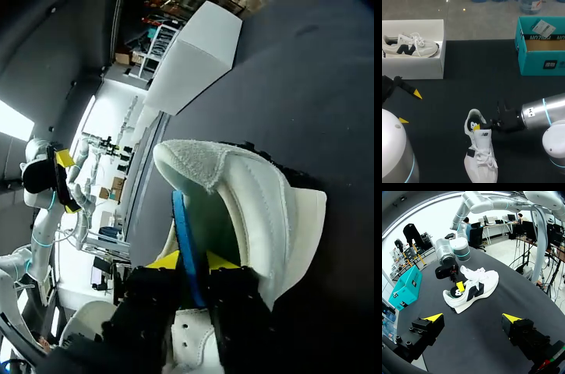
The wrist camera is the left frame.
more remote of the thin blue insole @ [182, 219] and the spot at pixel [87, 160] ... spot at pixel [87, 160]
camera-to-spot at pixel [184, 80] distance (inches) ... 14.8
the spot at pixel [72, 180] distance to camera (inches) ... 45.0
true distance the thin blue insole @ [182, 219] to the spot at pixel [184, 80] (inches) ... 16.3
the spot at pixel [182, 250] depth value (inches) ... 3.8
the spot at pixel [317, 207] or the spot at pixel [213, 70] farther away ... spot at pixel [213, 70]
